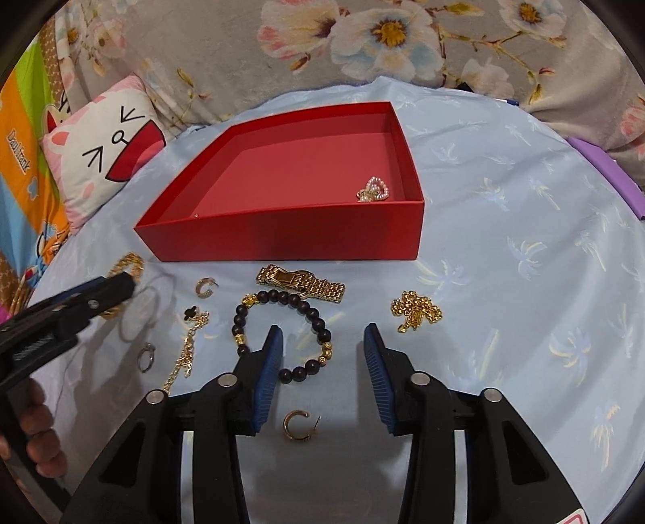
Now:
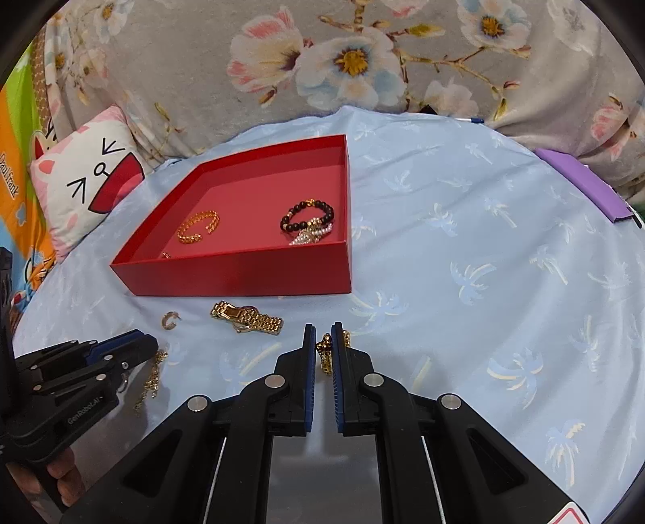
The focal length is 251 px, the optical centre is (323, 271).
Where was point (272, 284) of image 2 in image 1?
[332, 247]
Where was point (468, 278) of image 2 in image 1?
[524, 253]
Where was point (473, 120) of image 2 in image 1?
[508, 101]
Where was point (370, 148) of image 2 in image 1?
[412, 119]
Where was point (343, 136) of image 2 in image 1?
[387, 103]
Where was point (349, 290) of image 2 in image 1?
[415, 257]
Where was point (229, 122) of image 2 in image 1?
[258, 88]
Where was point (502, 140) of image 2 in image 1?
[537, 125]
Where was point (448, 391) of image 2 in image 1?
[515, 365]
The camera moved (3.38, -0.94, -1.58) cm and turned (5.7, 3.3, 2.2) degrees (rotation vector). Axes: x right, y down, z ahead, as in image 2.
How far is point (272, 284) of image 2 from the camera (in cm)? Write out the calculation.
In image 1: (332, 247)
Lens distortion: small
With the camera's turn undone = (332, 247) rotated by (-5.7, -3.3, -2.2) degrees = (317, 272)
Parallax in x = 317 − 272 = 45 px
Pixels from centre = 317 − 323 = -6 px
Depth = (focal length × move right − pixels from centre × move ahead) ÷ parallax = (251 × 3.38 − (-6) × (-1.58)) ÷ 45 = (848.38 − 9.48) ÷ 45 = 838.9 ÷ 45 = 18.6 cm
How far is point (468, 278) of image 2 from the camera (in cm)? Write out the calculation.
In image 1: (524, 253)
Lens distortion: too large to triangulate
Depth ≈ 17.7 cm
